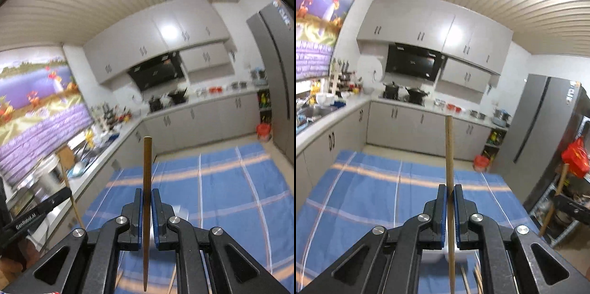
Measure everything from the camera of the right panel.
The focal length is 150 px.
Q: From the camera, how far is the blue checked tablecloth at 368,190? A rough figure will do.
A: 42cm
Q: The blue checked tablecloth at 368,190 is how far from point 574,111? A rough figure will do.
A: 173cm
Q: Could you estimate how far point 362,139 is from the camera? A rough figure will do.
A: 182cm
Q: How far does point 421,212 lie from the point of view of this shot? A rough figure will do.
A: 41cm
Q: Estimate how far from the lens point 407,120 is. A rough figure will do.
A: 207cm
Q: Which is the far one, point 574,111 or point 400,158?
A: point 400,158
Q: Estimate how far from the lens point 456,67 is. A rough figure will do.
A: 207cm
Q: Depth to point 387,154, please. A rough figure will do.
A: 205cm
